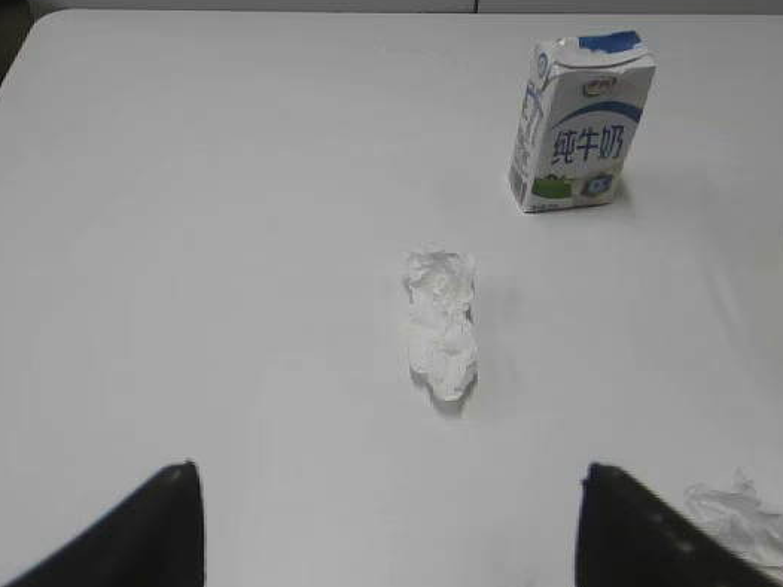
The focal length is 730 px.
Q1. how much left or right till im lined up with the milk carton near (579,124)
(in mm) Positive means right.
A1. 120

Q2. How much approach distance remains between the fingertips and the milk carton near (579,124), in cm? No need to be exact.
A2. 36

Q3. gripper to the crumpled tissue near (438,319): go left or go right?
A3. right

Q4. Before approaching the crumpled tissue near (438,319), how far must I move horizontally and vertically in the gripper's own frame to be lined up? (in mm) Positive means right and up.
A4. 32, -73

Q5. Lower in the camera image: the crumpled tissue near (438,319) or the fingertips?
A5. the fingertips

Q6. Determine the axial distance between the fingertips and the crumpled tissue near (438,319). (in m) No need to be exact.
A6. 0.28

